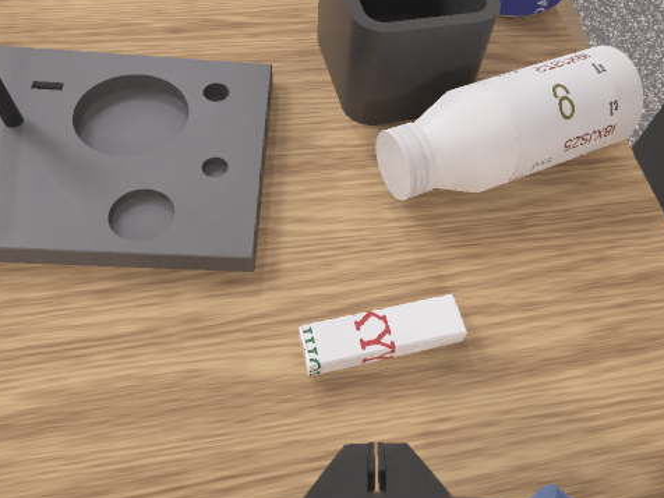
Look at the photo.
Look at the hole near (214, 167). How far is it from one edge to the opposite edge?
0.011 metres.
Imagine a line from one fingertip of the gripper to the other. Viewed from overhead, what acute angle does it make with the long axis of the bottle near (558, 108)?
26 degrees.
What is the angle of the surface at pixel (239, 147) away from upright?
90 degrees.
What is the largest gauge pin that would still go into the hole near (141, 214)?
0.026 metres.
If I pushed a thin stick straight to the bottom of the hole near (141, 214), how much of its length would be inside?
0.004 metres.
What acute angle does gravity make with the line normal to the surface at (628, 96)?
44 degrees.
